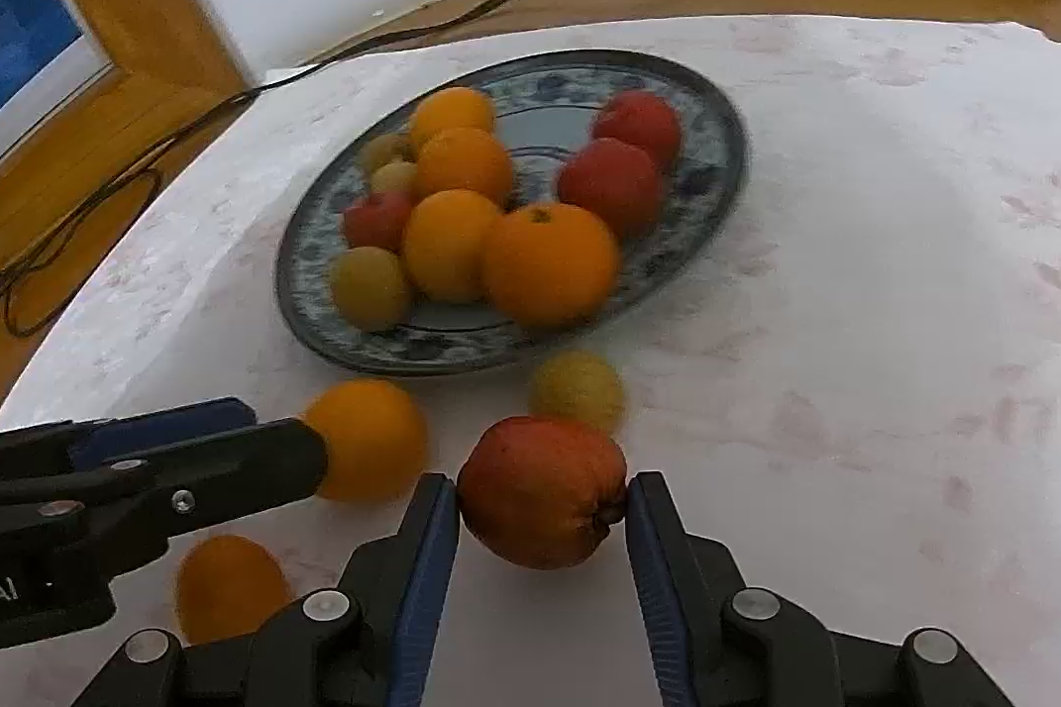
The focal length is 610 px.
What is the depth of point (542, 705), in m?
0.115
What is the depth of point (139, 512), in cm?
9.2
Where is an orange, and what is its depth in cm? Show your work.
Location: (552, 260)
Edge pixels: (482, 266), (617, 266)
Size in the image = 617 - 482 = 135 px
Actual size ≈ 3.6 cm
Distance from the camera = focal length × actual size / size in the image = 610 × 3.6 / 135 = 16.3 cm
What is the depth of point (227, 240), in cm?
28.1
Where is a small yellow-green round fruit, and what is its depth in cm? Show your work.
Location: (574, 385)
Edge pixels: (532, 376), (625, 399)
Size in the image = √((625 - 532)² + (399 - 376)²) = 96 px
Actual size ≈ 2.3 cm
Distance from the camera = focal length × actual size / size in the image = 610 × 2.3 / 96 = 14.6 cm
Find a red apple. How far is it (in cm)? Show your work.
Location: (541, 488)
Edge pixels: (456, 486), (624, 499)
Size in the image = √((624 - 456)² + (499 - 486)²) = 169 px
Actual size ≈ 3.3 cm
Distance from the camera = focal length × actual size / size in the image = 610 × 3.3 / 169 = 11.9 cm
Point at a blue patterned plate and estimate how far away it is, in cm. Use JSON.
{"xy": [552, 95], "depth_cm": 25.6}
